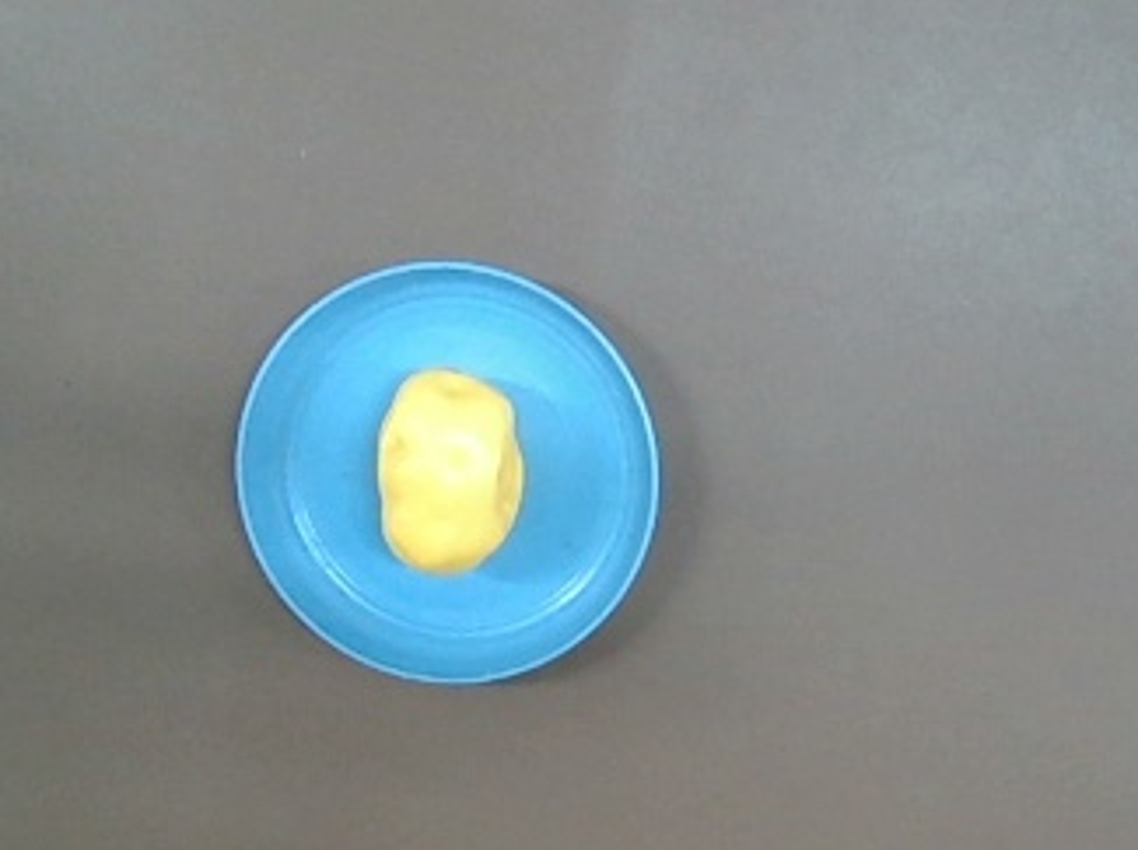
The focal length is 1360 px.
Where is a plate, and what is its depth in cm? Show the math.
Pixel: (502, 620)
Edges: (236, 473), (656, 473)
Size in the image = 656 - 236 = 420 px
Physical size ≈ 19.9 cm
Depth = focal length · physical size / size in the image = 1360 · 19.9 / 420 = 64.4 cm
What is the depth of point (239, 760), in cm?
68.8
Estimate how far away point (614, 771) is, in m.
0.681
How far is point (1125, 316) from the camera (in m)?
0.633
